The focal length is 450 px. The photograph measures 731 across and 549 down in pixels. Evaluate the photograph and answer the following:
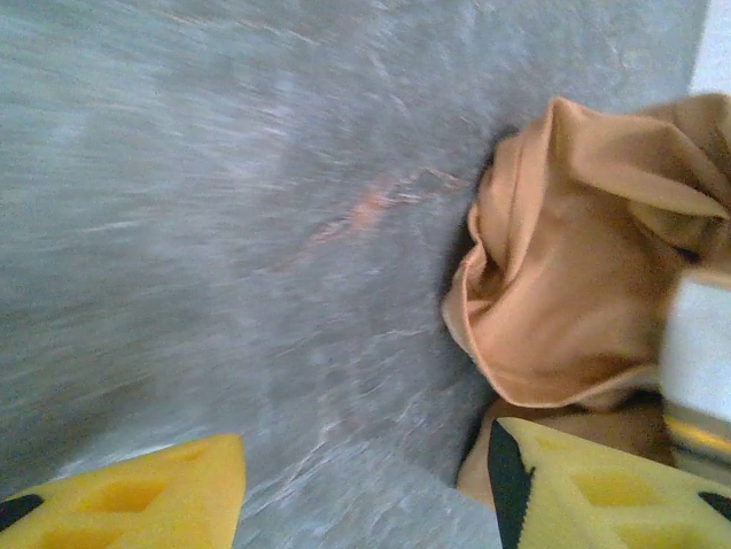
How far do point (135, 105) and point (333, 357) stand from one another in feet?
0.29

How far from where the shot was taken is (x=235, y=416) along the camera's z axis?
12.0 centimetres

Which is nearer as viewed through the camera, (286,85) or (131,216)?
(131,216)

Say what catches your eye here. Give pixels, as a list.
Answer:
- t-shirt [572, 287]

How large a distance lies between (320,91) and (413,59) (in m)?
0.04

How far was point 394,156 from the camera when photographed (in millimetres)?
144

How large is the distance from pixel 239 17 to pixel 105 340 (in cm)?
7.5

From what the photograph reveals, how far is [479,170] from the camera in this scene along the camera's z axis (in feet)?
0.60

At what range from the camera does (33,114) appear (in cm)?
7.6

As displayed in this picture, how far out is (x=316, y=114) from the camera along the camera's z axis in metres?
0.12

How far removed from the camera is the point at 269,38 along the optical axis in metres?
0.10

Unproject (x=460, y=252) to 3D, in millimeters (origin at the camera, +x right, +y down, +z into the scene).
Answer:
(39, -9, 185)

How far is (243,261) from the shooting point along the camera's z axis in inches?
4.42

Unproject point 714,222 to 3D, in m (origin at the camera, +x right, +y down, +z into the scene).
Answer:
(0.124, -0.019, 0.161)

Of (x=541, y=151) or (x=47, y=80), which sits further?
(x=541, y=151)

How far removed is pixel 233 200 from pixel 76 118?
0.04 m

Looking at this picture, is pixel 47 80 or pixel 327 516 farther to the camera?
pixel 327 516

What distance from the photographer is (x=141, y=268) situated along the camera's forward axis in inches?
3.72
